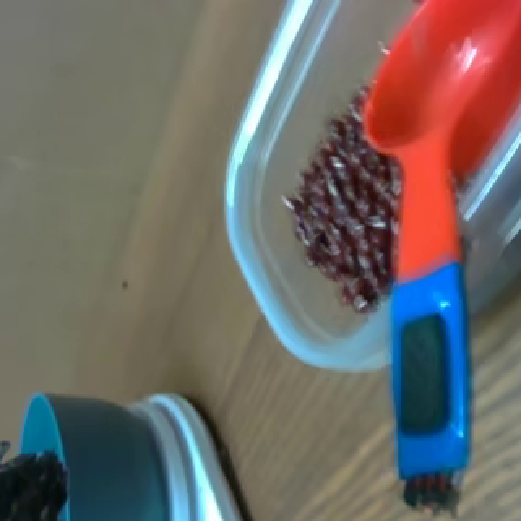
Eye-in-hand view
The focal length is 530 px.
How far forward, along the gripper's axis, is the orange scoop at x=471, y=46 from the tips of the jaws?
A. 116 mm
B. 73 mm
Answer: A
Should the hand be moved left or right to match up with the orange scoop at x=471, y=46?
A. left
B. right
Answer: B
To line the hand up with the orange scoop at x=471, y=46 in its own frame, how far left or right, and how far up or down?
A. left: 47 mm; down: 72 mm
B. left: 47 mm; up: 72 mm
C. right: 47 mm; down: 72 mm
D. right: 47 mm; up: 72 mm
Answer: D
